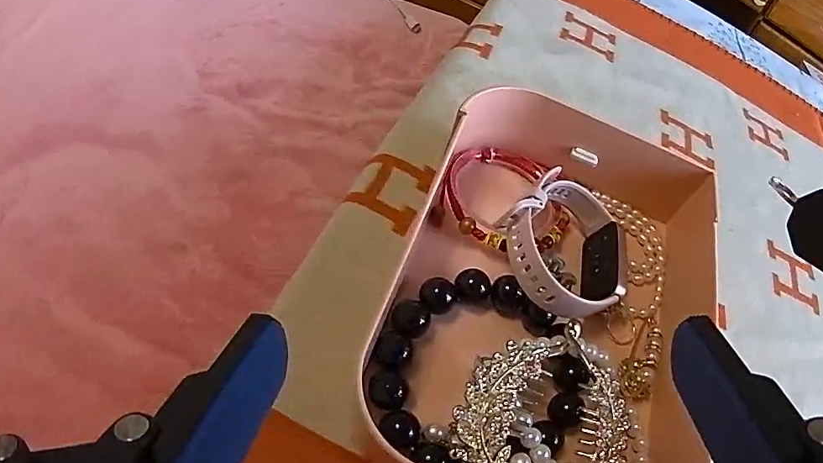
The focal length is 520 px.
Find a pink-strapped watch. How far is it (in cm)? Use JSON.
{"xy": [604, 262], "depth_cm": 22.6}
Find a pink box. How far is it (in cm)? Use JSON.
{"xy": [660, 182], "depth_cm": 26.0}
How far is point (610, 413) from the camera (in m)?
0.180
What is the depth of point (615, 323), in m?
0.229
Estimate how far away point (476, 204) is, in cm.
25.0
